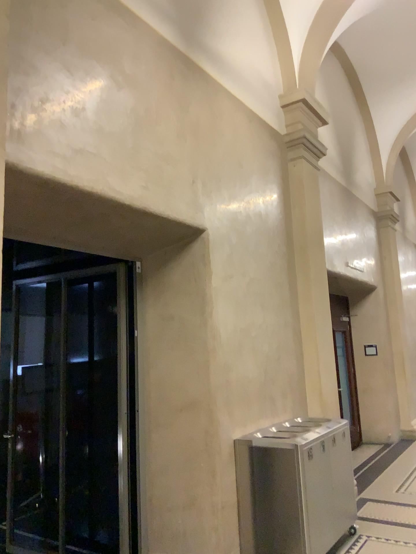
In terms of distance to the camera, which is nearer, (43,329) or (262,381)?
(262,381)

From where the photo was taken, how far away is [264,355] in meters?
4.39

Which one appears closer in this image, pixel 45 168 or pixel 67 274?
pixel 45 168

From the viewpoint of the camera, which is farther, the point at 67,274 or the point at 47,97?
the point at 67,274

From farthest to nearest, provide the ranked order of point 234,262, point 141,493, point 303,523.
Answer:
point 234,262
point 141,493
point 303,523

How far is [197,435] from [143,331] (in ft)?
3.12

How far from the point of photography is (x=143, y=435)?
376 centimetres

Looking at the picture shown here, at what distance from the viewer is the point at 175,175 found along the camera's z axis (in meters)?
3.59

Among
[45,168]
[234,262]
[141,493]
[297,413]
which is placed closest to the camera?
[45,168]

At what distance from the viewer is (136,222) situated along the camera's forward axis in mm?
3332

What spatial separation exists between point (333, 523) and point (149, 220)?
318 cm

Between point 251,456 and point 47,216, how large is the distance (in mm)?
2512

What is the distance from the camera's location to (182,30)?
13.0 feet

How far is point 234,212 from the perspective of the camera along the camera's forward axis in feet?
14.1

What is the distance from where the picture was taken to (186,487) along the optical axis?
3.58 metres

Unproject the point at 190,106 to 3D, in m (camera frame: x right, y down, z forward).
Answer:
(-0.14, -1.41, 3.92)

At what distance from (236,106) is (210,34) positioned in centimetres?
70

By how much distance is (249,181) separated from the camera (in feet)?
15.2

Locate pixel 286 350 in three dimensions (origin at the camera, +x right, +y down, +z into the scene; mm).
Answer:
(823, 831, 4801)

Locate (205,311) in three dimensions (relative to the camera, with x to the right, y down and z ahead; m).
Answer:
(-0.01, 0.33, 3.76)

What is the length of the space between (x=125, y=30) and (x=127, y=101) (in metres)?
0.54

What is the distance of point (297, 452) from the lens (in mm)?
3467

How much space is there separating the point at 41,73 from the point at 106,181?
708 mm
